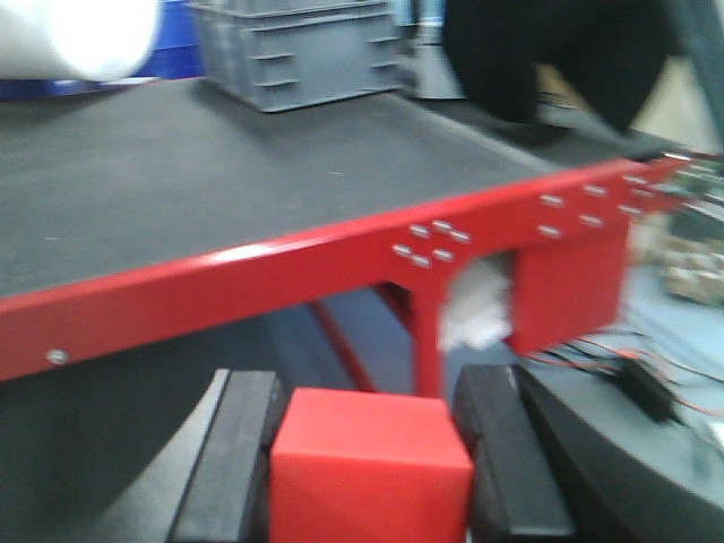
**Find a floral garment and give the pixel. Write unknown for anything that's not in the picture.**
unknown

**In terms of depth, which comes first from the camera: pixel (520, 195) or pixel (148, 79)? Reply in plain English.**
It's pixel (520, 195).

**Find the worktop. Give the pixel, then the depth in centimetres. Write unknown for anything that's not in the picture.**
(170, 170), 107.7 cm

